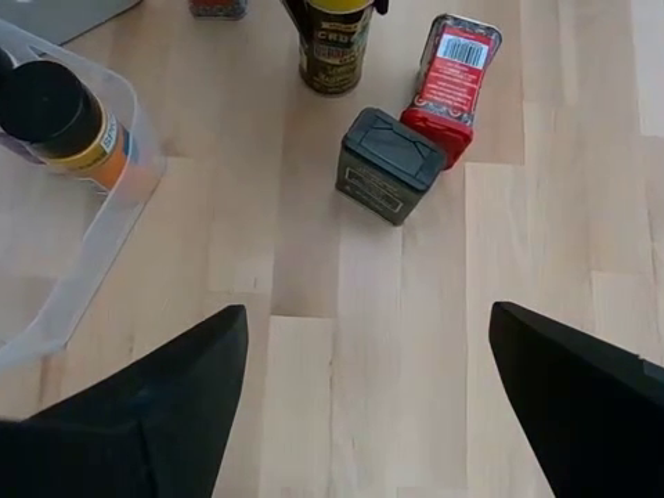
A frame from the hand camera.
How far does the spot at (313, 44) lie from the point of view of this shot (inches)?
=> around 11.9 inches
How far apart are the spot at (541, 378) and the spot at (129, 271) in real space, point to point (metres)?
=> around 0.301 metres
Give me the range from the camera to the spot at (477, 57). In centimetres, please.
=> around 28.8 centimetres
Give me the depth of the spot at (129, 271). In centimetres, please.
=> around 32.2 centimetres
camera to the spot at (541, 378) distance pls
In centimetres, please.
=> around 8.6 centimetres
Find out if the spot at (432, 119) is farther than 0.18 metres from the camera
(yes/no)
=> yes
